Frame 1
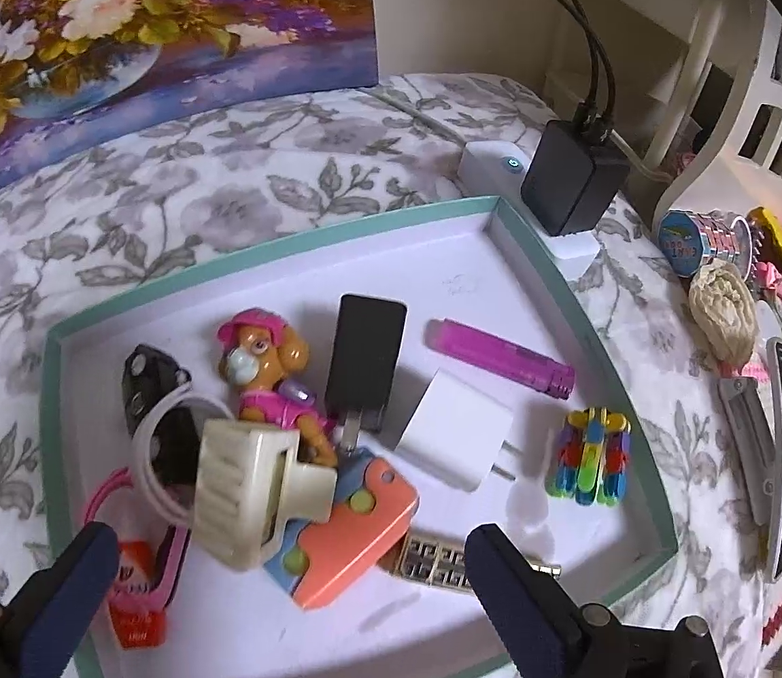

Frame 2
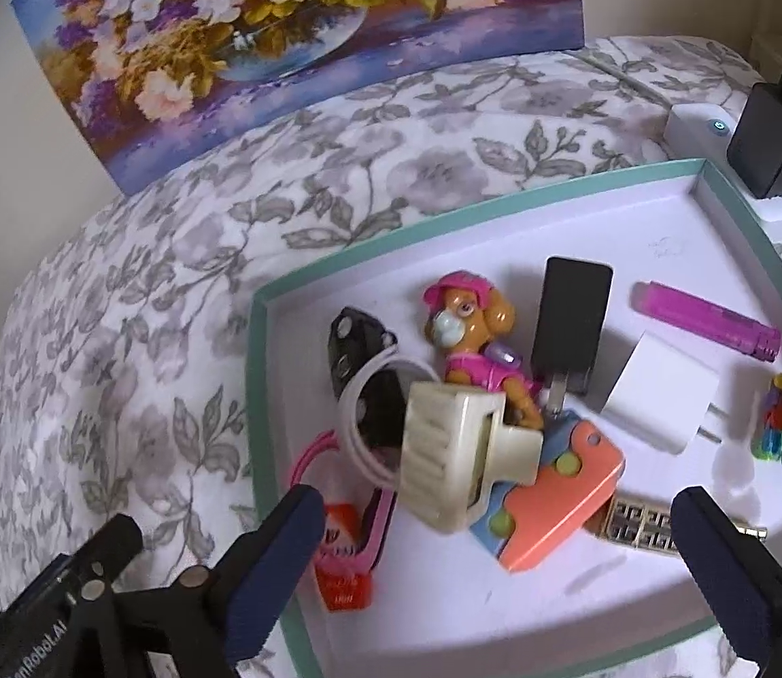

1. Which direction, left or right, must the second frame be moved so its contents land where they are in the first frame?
left
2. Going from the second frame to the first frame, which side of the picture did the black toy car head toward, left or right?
left
